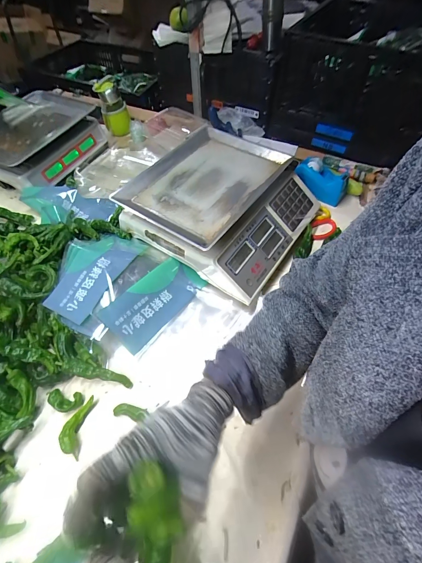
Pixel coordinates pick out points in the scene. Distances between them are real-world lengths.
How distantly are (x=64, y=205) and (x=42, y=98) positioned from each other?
362 mm

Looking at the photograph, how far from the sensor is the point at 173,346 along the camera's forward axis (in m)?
0.547

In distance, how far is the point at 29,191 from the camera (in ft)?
2.323

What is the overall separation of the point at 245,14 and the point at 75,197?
728 millimetres

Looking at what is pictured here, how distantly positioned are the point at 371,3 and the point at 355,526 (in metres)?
1.245

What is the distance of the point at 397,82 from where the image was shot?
68.7cm

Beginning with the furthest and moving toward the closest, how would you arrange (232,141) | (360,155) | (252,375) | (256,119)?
(256,119), (360,155), (232,141), (252,375)

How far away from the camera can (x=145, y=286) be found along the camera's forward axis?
56.3cm

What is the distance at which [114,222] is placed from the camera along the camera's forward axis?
2.247 ft

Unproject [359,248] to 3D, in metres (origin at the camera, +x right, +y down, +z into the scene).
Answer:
(0.112, -0.025, 0.214)

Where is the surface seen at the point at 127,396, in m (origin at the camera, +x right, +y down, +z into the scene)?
(-0.144, 0.199, 0.497)

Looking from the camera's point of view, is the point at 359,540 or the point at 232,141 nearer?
the point at 359,540

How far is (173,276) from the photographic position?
606mm

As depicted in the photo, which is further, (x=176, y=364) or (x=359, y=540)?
(x=176, y=364)

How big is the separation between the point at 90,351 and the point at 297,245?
1.580 ft

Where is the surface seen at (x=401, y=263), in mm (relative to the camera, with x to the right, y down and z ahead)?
(126, -12, 186)

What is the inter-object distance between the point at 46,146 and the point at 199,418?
2.555 ft

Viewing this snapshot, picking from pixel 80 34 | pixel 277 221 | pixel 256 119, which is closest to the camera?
pixel 277 221

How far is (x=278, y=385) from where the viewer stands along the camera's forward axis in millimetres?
299

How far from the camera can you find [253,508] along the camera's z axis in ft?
1.341

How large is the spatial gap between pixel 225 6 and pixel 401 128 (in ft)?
1.759

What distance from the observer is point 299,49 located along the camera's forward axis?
2.369ft

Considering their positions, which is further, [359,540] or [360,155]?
[360,155]
